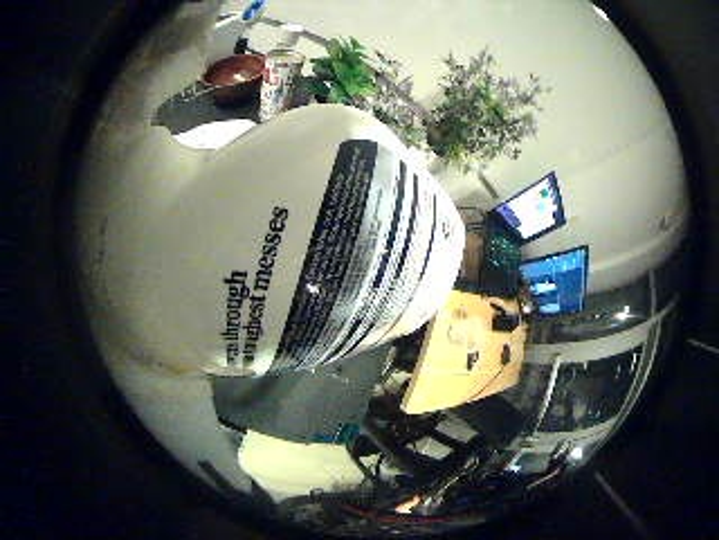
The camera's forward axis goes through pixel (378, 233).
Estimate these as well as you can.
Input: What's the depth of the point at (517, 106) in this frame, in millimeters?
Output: 228 mm
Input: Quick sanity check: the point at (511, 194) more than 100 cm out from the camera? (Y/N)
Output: N
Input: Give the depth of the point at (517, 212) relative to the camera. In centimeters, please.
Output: 45.6 cm
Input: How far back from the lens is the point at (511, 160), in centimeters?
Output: 46.5 cm
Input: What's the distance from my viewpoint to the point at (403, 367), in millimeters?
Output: 929 mm
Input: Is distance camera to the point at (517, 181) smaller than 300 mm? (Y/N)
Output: N
